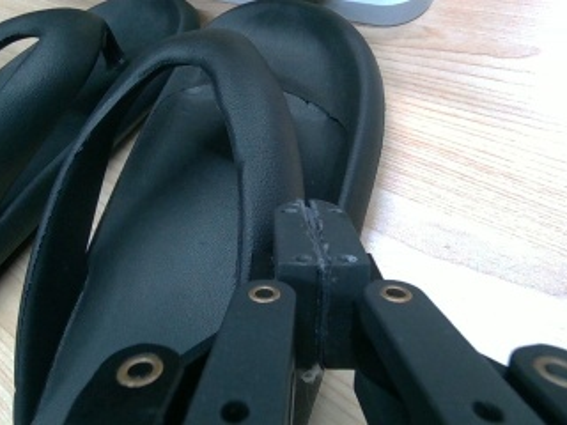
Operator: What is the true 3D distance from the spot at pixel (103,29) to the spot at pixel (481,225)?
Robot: roughly 200 mm
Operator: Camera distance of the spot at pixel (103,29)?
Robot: roughly 193 mm
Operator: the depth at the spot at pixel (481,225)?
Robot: roughly 149 mm
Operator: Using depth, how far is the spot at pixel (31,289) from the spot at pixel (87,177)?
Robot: roughly 51 mm
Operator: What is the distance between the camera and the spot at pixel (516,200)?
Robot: roughly 150 mm
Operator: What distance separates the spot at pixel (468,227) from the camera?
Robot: roughly 150 mm
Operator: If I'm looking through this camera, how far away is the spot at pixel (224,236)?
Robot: roughly 159 mm
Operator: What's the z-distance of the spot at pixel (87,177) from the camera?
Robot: roughly 168 mm
